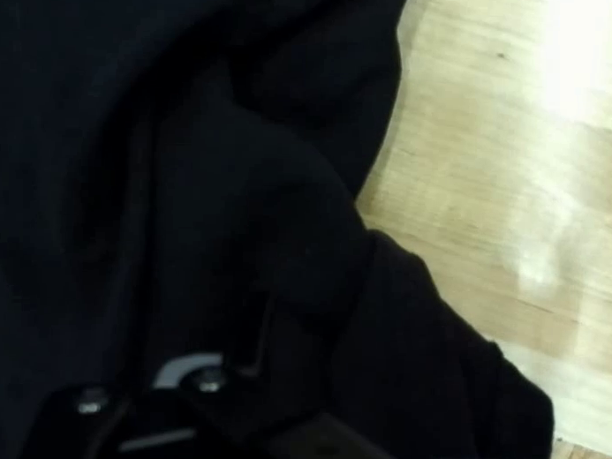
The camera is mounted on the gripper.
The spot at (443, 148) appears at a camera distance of 23 cm.
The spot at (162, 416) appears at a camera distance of 11 cm.
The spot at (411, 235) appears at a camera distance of 23 cm.
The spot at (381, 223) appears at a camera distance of 23 cm.
